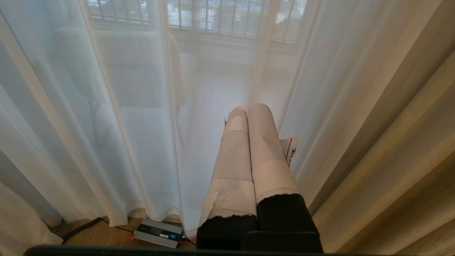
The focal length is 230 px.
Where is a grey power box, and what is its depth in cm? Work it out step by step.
Location: (158, 233)
Endpoints: (137, 227), (181, 239)
Size in pixels = √((181 − 137)² + (239 − 227)²) = 46 px
Real size ≈ 22.3 cm
Depth = focal length × real size ÷ size in pixels = 230 × 22.3 ÷ 46 = 111.5 cm
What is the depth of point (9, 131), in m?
0.674
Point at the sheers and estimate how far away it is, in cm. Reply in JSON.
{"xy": [106, 124], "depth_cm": 71.8}
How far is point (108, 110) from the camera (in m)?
0.676
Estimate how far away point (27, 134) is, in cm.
68.5
